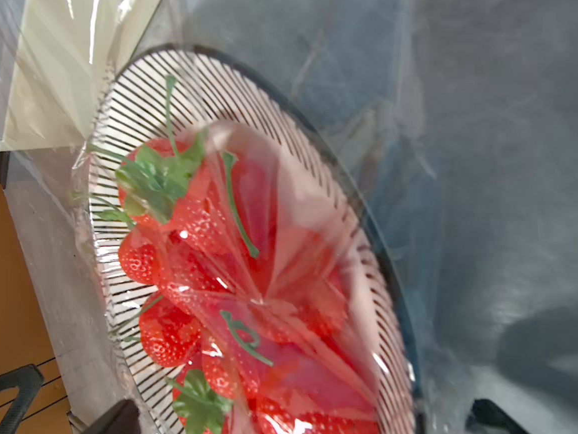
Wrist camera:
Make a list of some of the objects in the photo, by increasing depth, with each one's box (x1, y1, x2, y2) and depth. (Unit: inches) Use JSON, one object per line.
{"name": "red strawberry", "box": [260, 267, 349, 344], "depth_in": 4.3}
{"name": "red strawberry", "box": [259, 338, 376, 421], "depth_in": 4.4}
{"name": "red strawberry", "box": [221, 142, 278, 294], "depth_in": 4.6}
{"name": "red strawberry", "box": [167, 166, 239, 255], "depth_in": 4.9}
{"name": "red strawberry", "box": [202, 331, 264, 399], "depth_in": 5.1}
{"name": "red strawberry", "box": [162, 232, 232, 314], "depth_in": 5.2}
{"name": "red strawberry", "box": [115, 132, 206, 226], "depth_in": 5.5}
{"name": "red strawberry", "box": [118, 135, 192, 228], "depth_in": 5.5}
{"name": "red strawberry", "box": [118, 227, 161, 285], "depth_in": 6.5}
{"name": "red strawberry", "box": [139, 296, 203, 367], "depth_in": 6.7}

